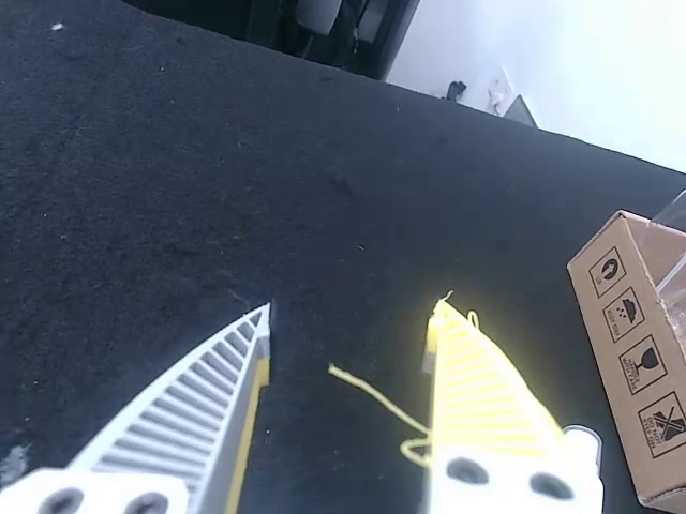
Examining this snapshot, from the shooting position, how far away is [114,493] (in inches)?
2.59

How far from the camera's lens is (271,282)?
0.244 metres

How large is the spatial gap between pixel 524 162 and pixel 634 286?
168 millimetres

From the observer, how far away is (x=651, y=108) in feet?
2.989

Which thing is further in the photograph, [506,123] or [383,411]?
[506,123]

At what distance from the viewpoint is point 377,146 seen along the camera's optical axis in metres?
0.355

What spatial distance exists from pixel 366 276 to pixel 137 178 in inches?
5.28

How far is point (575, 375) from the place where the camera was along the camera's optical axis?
266 millimetres

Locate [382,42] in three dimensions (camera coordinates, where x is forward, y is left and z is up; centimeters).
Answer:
(162.5, -17.6, 69.0)

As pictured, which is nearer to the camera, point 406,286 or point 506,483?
point 506,483

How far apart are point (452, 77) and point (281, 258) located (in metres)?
1.515

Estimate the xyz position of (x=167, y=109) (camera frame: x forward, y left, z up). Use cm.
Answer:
(30.7, 10.1, 8.8)

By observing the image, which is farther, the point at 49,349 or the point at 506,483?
the point at 49,349

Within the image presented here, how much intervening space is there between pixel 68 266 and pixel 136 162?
78 mm

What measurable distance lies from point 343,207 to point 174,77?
5.85 inches

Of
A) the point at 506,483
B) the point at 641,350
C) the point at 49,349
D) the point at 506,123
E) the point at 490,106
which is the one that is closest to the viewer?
the point at 506,483

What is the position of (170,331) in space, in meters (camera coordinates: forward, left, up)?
(0.210, 0.068, -0.035)

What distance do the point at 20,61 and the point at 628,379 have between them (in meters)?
0.386

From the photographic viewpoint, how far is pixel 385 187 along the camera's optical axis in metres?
0.326

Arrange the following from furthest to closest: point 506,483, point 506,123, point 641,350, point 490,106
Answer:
point 490,106 > point 506,123 > point 641,350 > point 506,483

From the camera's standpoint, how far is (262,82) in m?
0.360

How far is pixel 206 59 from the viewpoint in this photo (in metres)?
0.358

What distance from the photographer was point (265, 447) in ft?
0.622
